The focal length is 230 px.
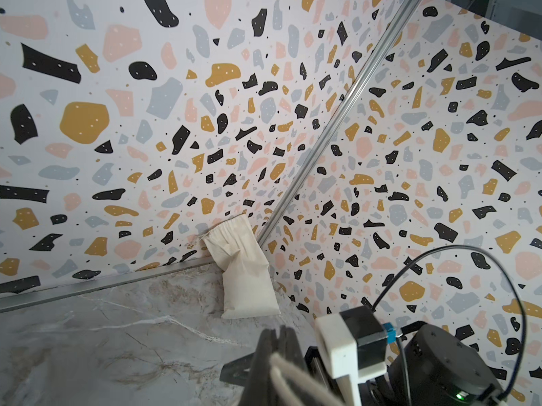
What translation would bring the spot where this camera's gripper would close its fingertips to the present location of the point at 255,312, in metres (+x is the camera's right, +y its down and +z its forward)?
(-0.046, 0.229, 0.526)

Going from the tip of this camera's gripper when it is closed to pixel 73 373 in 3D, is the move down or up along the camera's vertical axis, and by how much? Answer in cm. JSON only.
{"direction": "down", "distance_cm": 20.5}

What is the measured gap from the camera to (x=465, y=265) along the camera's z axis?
59.2 centimetres

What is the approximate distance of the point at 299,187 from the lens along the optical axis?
85.8 cm

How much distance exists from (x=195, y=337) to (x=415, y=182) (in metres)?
0.704

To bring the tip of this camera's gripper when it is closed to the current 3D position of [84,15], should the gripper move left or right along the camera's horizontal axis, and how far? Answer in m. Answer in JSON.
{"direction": "left", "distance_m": 0.219}

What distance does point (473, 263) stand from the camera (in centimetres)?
58.4

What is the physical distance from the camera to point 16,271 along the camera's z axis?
1.292ft

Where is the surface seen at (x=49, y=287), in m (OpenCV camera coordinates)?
(-0.430, 0.154, 0.452)

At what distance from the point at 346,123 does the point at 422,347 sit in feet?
2.275

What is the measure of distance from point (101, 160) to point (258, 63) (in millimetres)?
334

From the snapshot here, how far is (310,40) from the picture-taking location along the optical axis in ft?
1.724

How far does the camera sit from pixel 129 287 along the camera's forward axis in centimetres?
53.1

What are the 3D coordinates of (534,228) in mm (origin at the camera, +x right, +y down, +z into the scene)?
(634, 57, 523)

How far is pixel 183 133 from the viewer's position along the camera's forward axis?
45.5cm

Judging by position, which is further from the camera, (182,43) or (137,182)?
(137,182)

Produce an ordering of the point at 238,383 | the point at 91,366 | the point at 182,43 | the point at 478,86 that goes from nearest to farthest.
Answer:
the point at 238,383, the point at 182,43, the point at 91,366, the point at 478,86

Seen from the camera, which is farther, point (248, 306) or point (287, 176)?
point (287, 176)

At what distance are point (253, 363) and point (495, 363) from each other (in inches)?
32.91

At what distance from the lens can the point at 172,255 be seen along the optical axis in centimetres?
64.5

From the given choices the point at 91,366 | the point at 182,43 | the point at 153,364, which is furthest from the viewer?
the point at 153,364

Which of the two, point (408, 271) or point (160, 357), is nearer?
point (160, 357)

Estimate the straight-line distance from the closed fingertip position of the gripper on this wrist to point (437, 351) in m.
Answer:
0.180

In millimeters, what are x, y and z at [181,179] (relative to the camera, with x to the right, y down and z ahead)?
(-199, -48, 517)

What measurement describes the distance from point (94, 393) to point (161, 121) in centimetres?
43.3

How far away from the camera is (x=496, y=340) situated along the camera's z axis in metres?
0.554

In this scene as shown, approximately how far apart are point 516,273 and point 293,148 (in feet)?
2.167
